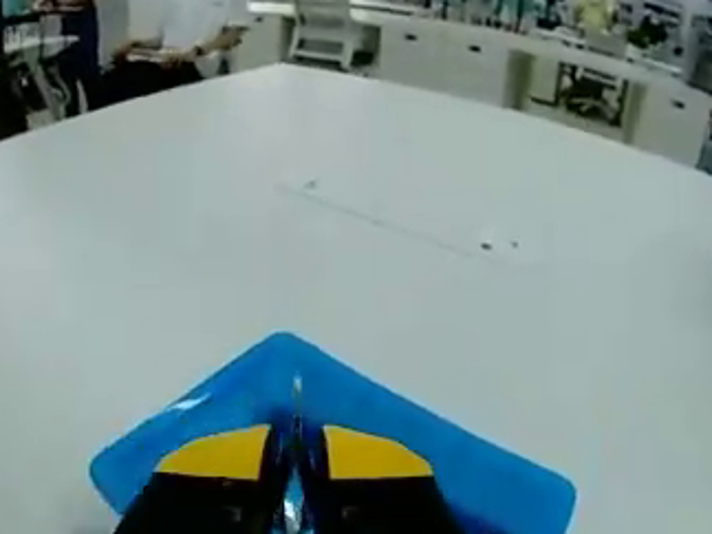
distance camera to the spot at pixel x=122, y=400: 0.25 m
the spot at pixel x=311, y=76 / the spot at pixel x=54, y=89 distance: 1.54 m
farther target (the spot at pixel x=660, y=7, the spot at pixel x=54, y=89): the spot at pixel x=660, y=7
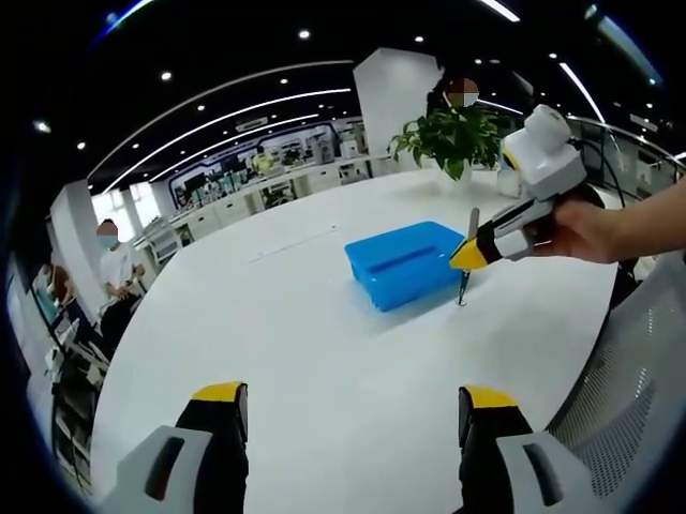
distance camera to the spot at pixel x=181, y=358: 0.27 m
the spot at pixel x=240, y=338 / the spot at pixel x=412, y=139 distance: 0.72 m
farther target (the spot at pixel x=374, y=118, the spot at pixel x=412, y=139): the spot at pixel x=374, y=118
